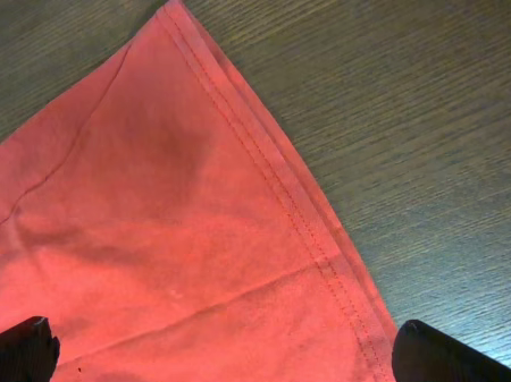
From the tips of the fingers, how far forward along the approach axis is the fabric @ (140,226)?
116 mm
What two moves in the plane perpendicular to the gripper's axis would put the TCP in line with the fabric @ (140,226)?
49 mm left and 29 mm down
